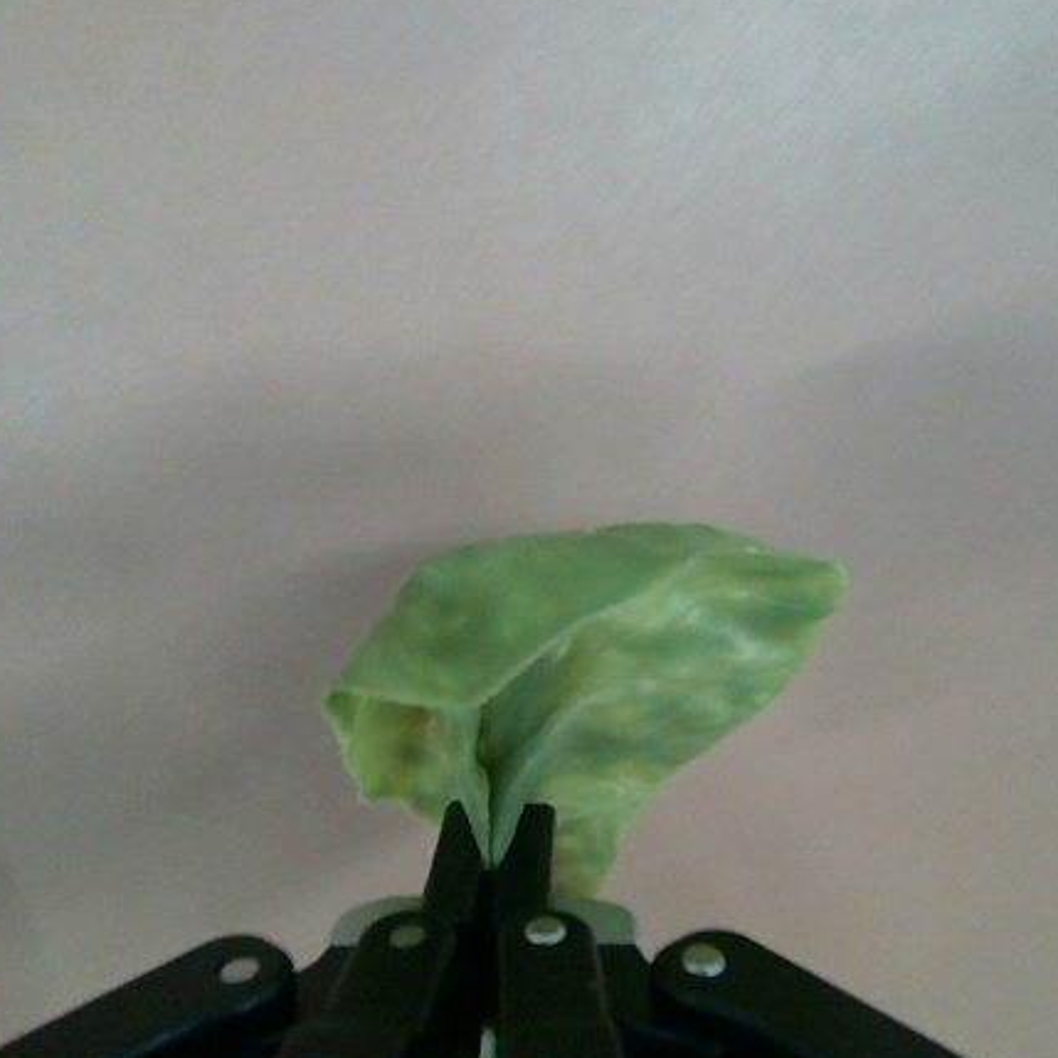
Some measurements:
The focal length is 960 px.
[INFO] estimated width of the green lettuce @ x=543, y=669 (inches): 2.6
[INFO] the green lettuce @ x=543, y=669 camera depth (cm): 15.2
